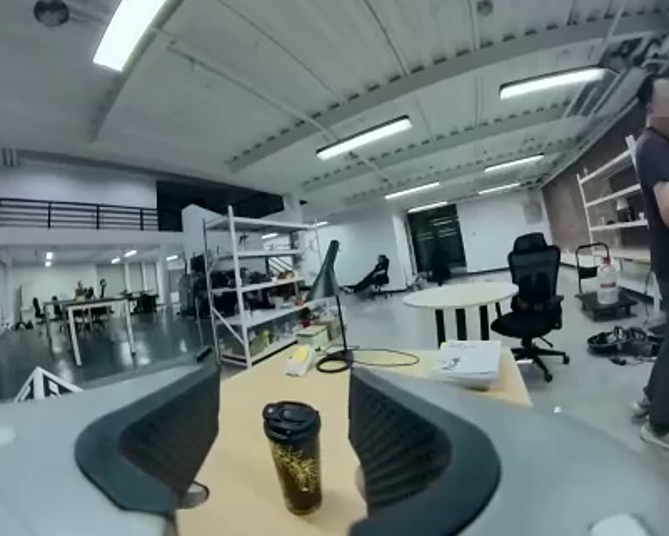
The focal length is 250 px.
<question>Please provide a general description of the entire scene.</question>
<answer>The photo shows a spacious indoor workshop or office with a high white ceiling and long, bright light fixtures. In the foreground, two dark gripper fingers are positioned on either side of a tumbler on a light-coloured table, which also holds a desk lamp and a stack of papers. Behind it are shelving units, a round white table, a black office chair, a person standing at the right edge and another seated in the distance.</answer>
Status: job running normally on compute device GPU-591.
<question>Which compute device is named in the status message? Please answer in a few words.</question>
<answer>GPU-591</answer>
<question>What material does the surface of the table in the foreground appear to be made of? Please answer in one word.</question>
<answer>Wood</answer>
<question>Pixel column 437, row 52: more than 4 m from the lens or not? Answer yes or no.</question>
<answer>no</answer>
